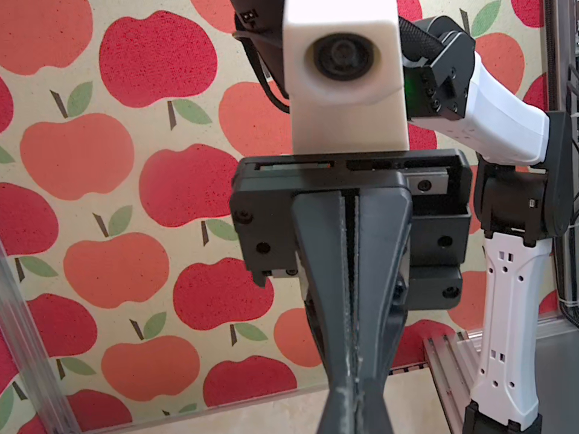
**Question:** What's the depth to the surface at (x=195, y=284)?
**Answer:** roughly 81.0 centimeters

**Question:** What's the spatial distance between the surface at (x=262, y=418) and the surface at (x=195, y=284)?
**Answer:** roughly 25.0 centimeters

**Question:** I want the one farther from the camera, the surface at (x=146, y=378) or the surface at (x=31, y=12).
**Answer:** the surface at (x=146, y=378)

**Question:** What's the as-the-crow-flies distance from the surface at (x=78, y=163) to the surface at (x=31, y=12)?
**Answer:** roughly 22.9 centimeters

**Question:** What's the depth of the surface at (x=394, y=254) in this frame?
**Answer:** roughly 13.9 centimeters

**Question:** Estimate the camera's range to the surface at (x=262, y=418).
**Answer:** roughly 77.0 centimeters

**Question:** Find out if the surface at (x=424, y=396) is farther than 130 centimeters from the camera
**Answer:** no

